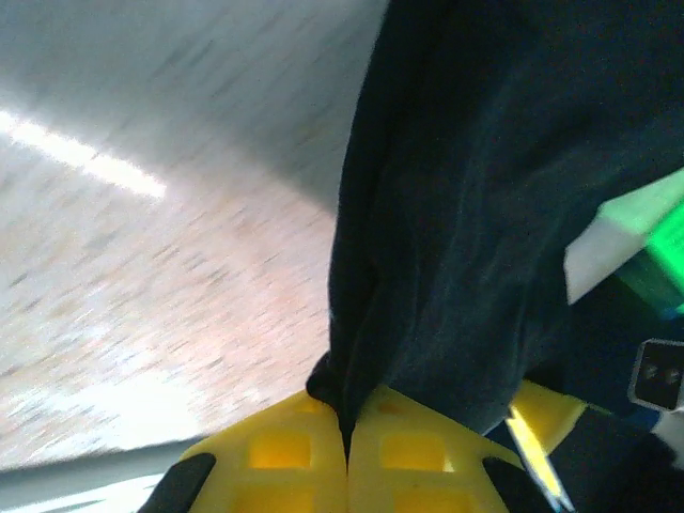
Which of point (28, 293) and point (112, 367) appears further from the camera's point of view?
point (112, 367)

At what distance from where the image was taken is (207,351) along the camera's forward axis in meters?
0.17

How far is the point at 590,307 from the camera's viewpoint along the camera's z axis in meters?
0.69

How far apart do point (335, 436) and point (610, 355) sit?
740 millimetres

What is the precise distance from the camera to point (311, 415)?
7.5cm

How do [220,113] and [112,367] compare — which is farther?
[112,367]

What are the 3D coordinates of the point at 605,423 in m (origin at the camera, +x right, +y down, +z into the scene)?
(0.144, 0.091, 0.224)

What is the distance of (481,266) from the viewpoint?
18.6 cm

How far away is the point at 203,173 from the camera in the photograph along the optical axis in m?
0.10

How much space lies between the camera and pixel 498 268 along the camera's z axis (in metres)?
0.20

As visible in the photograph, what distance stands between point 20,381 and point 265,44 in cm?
11.9

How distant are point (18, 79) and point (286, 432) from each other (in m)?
0.08

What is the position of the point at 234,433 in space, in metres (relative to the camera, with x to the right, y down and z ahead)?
(-0.018, 0.029, 0.069)

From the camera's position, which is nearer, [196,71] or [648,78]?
[196,71]

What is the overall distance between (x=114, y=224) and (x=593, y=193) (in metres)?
0.23

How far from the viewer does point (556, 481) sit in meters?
0.22

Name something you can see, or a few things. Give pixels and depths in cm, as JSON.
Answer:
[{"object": "t-shirt", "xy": [481, 214], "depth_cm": 16.6}]

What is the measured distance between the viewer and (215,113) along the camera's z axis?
9.4 cm
